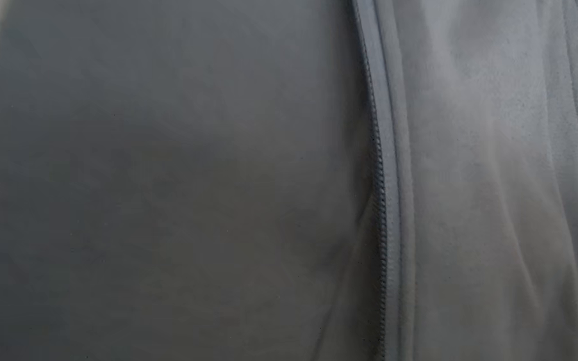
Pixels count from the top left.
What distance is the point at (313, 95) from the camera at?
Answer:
roughly 13.5 centimetres
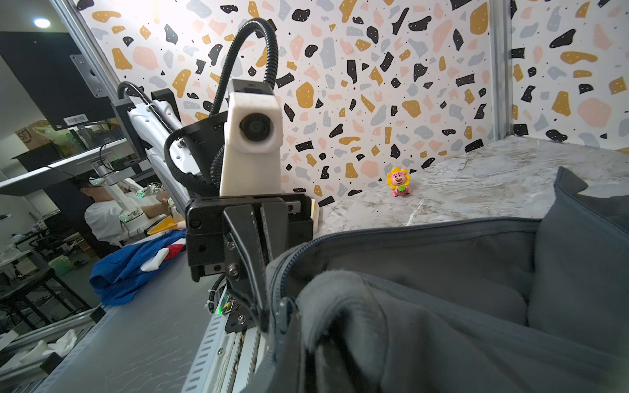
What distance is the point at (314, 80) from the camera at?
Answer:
roughly 63.7 centimetres
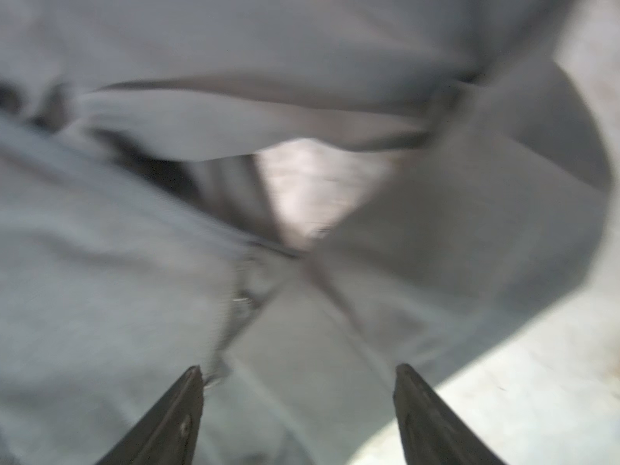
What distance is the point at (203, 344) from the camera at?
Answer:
roughly 14.6 centimetres
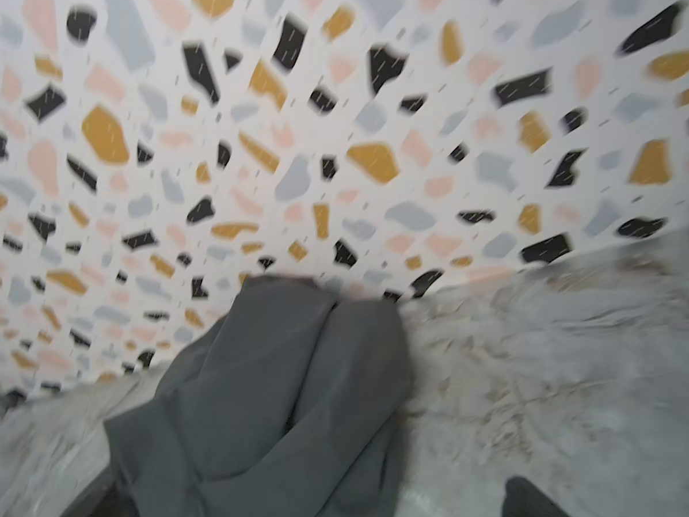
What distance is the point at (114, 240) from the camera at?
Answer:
roughly 52.9 centimetres
